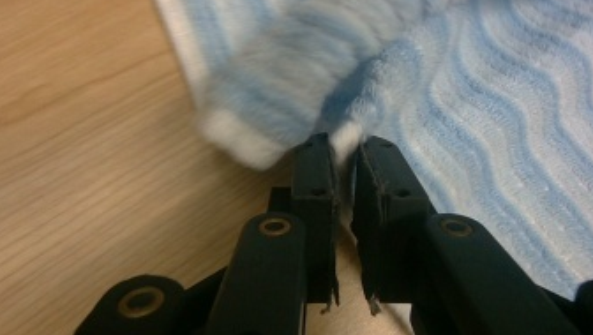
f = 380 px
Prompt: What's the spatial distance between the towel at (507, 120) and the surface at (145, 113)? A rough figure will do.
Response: That's roughly 5 in.

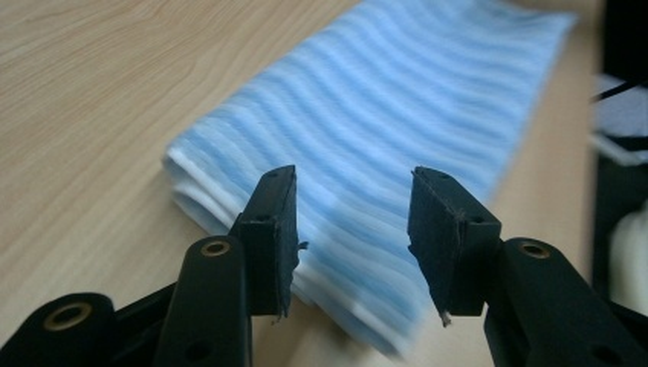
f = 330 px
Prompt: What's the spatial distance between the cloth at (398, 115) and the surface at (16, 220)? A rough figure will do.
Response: That's roughly 8 in.

